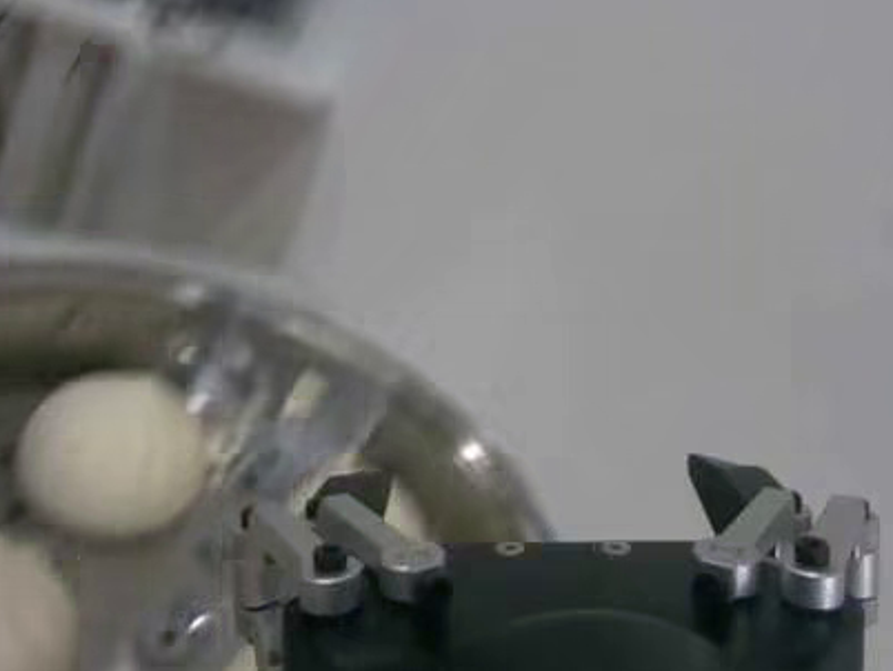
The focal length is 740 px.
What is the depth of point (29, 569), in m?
0.24
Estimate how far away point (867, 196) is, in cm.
46.6
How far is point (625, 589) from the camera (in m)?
0.15
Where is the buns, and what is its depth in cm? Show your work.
Pixel: (109, 456)
Opposite edges: (113, 372), (113, 538)
Span in pixels = 538 - 372 = 166 px
True span ≈ 7.4 cm
Distance from the camera = focal length * true span / span in pixels = 740 * 7.4 / 166 = 33.0 cm
